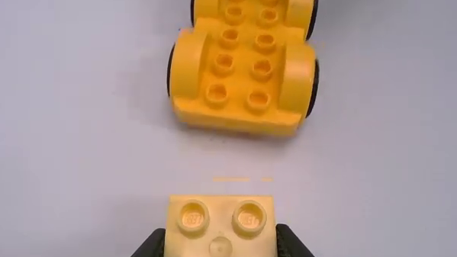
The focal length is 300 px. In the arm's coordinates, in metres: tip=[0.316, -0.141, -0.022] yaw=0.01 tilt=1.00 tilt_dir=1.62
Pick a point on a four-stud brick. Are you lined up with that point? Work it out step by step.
Four-stud brick: pixel (220, 249)
Going straight down, the gripper lands at: (220, 243)
Gap right in the picture: about 0.001 m
Gap up in the picture: about -0.004 m
Picture right, in the arm's axes = (cos(yaw), sin(yaw)) = (cos(0.01), sin(0.01)) = (1.000, 0.010)
Picture up, in the arm's axes = (-sin(yaw), cos(yaw)) = (-0.010, 1.000)
Move = gap right * picture right + gap up * picture up = 0.001 * (1.000, 0.010) + (-0.004) * (-0.010, 1.000) = (0.001, -0.004) m
New position = tip + move = (0.316, -0.141) + (0.001, -0.004) = (0.317, -0.145) m
Distance to move = sqrt(0.001^2 + (-0.004)^2) = 0.004 m
Lined up (within 0.02 m)? 0.004 < 0.02, so yes
